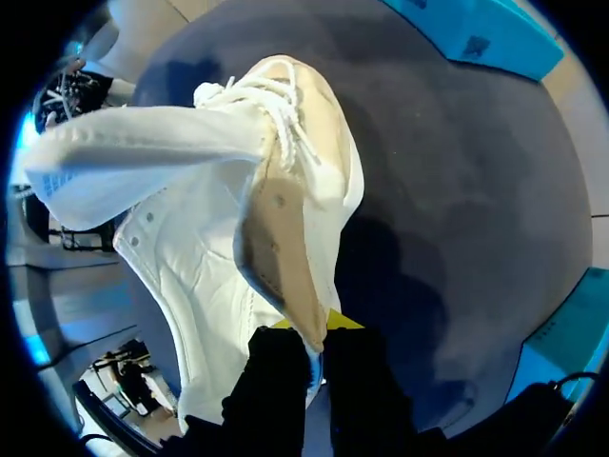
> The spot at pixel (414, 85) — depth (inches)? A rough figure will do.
6
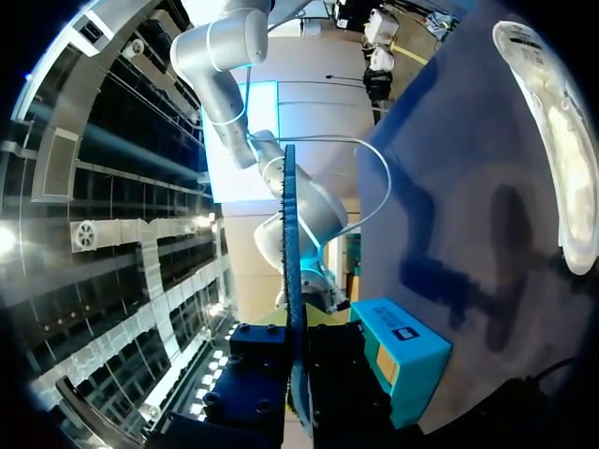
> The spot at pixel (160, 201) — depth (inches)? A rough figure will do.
155
